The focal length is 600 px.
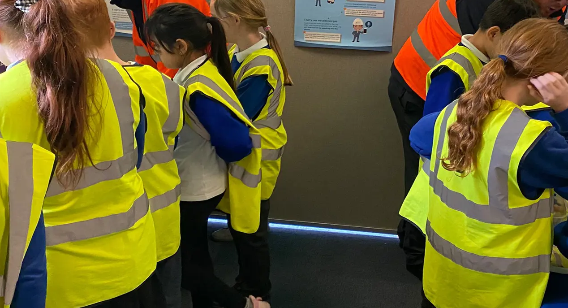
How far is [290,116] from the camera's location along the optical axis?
10.4 ft

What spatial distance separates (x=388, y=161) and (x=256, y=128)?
47.1 inches

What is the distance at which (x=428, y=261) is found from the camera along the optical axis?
179cm

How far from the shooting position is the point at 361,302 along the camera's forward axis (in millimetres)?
2692

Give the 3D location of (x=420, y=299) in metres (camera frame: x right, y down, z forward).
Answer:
(0.62, 0.66, 2.72)

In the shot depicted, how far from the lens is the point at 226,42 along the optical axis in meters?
2.20

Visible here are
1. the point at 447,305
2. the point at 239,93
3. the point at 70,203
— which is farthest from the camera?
the point at 239,93

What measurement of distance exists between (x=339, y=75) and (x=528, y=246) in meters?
1.71

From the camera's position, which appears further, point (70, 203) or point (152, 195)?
point (152, 195)

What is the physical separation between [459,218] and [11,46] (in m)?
1.20

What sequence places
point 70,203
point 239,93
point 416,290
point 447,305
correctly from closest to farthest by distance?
point 70,203 < point 447,305 < point 239,93 < point 416,290

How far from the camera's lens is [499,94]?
1496 millimetres

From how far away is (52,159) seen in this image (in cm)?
115

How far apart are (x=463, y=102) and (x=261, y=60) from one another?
0.92 metres

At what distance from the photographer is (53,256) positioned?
137 cm

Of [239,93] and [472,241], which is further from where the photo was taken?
[239,93]

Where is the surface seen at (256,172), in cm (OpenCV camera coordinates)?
(-10, 7, 217)

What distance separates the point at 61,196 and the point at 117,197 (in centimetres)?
14

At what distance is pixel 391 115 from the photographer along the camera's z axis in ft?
10.1

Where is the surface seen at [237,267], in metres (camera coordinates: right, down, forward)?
(-0.23, 0.56, 2.95)

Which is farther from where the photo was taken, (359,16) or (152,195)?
(359,16)

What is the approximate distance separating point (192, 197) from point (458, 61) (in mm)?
1047

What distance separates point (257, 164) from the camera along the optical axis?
217 centimetres
